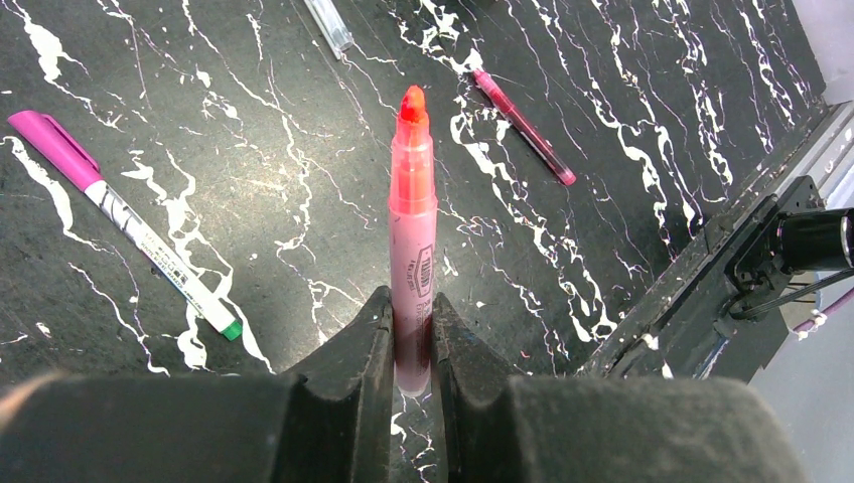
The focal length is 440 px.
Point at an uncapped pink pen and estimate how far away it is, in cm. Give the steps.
Position in the image: (413, 201)
Edge pixels: (390, 241), (435, 240)
Size in the image = sqrt((435 - 390)^2 + (241 - 240)^2) = 45 px
Physical size ≈ 1.0 cm
Depth = focal length * physical size / size in the image = 440 * 1.0 / 45 = 9.8 cm
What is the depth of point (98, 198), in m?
0.205
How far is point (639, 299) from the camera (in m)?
0.375
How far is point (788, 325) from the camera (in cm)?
47.0
